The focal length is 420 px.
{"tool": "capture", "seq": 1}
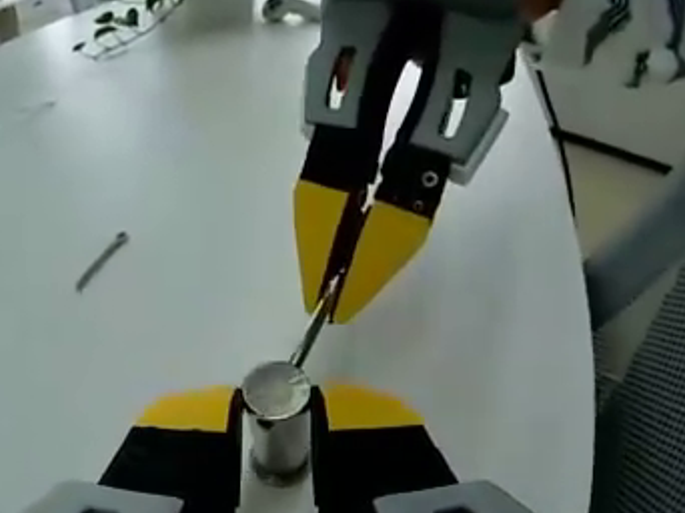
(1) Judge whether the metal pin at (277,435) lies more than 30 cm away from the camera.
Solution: no
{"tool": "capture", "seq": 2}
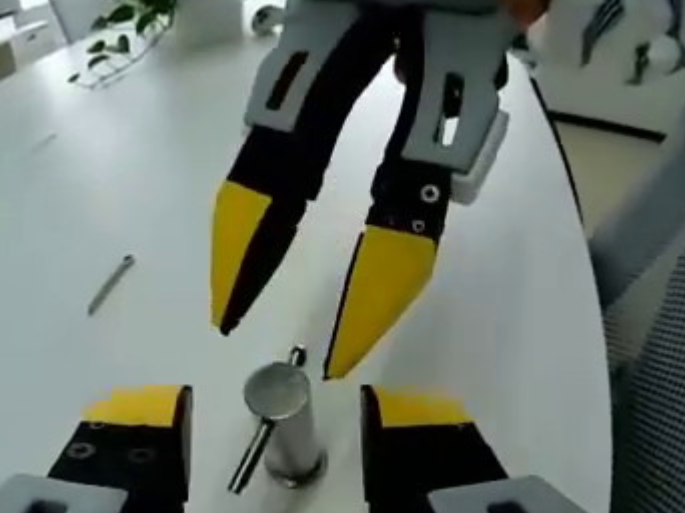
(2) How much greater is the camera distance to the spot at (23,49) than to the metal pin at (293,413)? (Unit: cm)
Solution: approx. 195.8 cm
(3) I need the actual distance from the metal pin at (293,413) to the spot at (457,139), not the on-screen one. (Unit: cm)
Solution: approx. 9.4 cm
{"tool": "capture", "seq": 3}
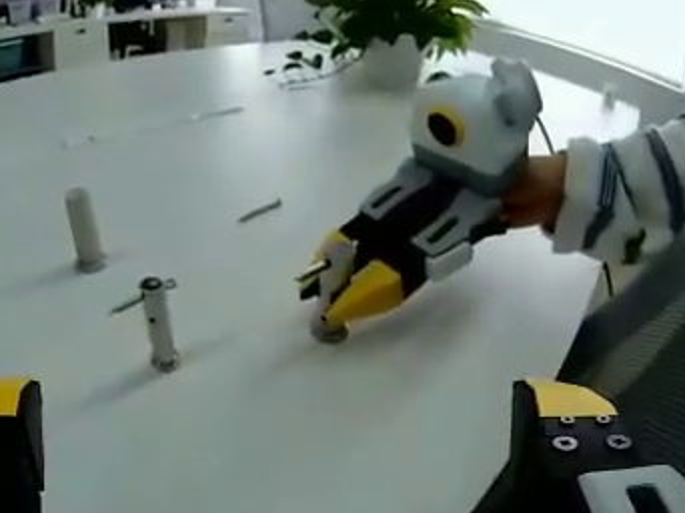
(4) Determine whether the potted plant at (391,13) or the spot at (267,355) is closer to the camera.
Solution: the spot at (267,355)
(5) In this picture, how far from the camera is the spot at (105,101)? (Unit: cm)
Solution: approx. 63.4 cm
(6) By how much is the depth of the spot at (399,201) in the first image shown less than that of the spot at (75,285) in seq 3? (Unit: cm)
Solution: 12.8 cm
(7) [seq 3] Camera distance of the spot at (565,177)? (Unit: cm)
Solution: approx. 28.7 cm
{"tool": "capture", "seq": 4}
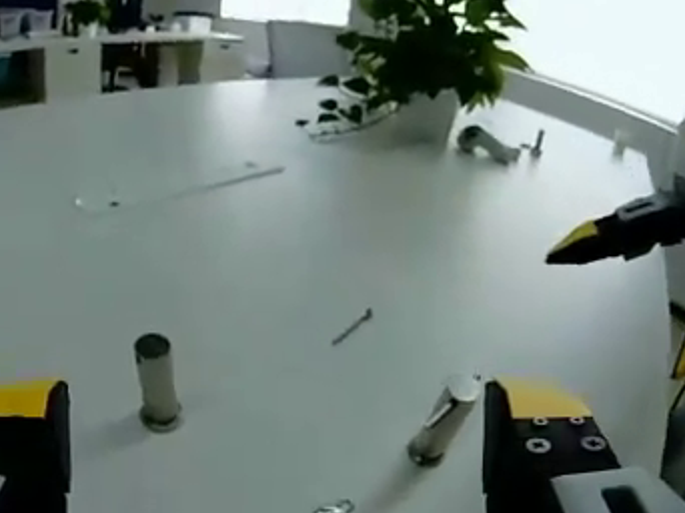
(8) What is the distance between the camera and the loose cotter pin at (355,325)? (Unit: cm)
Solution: approx. 34.1 cm
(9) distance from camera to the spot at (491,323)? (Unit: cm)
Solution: approx. 37.7 cm
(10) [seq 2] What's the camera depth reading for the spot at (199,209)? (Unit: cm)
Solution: approx. 30.0 cm
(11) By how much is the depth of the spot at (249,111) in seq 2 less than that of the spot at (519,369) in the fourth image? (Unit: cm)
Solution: 18.6 cm
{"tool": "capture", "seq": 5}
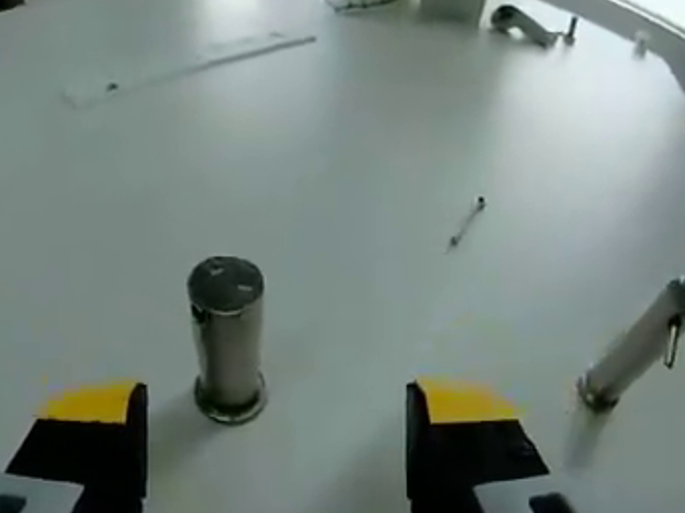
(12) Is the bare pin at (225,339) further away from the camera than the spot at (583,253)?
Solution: no
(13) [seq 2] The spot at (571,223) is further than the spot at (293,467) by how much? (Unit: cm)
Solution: approx. 12.6 cm
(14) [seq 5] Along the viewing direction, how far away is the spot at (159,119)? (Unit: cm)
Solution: approx. 27.9 cm
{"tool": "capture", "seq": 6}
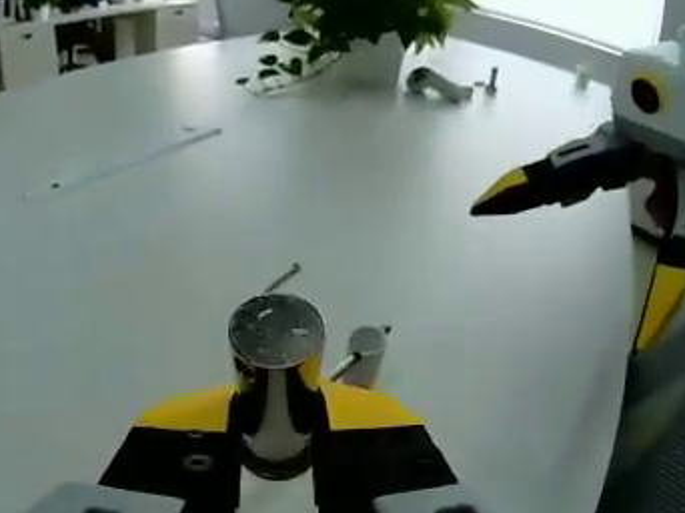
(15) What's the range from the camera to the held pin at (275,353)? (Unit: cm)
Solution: approx. 8.2 cm
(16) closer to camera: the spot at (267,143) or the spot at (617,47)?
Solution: the spot at (267,143)
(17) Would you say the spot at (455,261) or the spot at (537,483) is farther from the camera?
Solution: the spot at (455,261)
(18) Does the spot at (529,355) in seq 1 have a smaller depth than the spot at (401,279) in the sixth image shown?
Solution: yes
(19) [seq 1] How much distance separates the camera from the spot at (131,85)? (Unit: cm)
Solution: approx. 45.0 cm
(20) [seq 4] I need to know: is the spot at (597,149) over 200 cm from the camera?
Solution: no
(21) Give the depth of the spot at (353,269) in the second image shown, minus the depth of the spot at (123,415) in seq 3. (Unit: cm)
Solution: -7.6 cm
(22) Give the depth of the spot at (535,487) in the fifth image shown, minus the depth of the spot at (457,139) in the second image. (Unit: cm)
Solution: -5.4 cm
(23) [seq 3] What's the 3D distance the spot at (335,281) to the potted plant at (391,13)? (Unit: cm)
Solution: approx. 75.8 cm
